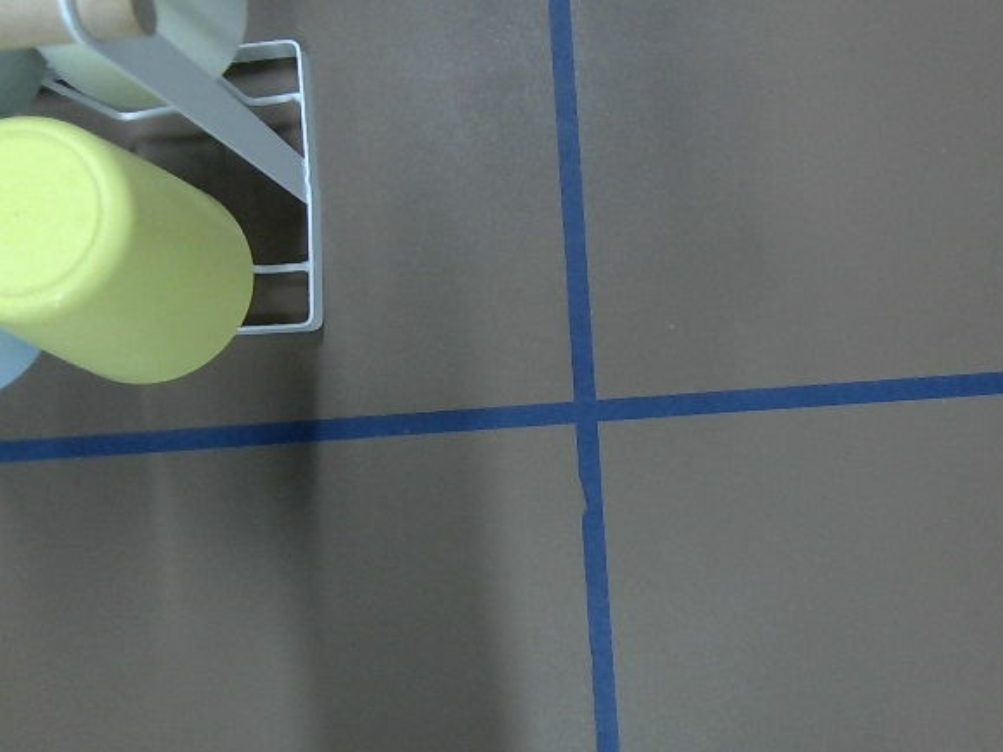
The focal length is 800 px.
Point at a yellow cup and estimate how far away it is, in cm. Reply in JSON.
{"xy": [125, 265], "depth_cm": 21.9}
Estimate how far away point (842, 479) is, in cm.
35.6
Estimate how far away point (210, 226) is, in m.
0.27
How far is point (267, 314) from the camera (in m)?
0.37
